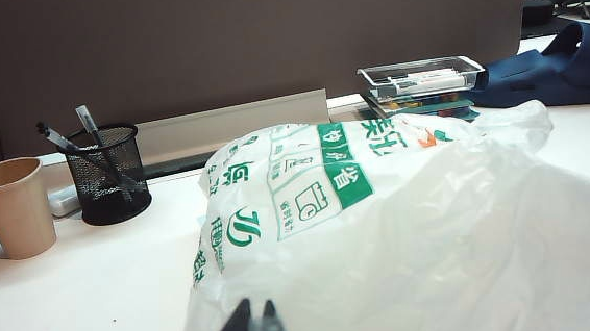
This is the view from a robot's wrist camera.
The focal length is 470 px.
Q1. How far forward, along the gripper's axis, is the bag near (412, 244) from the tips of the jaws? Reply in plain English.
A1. Moving straight along its axis, the tool tip reaches the level of the bag near (412, 244) after 0.141 m.

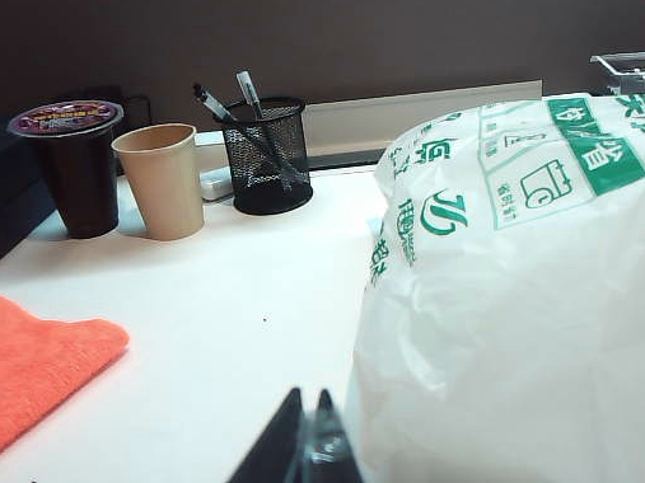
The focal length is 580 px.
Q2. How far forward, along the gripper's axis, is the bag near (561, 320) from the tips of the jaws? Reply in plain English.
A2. Moving straight along its axis, the tool tip reaches the level of the bag near (561, 320) after 0.100 m.

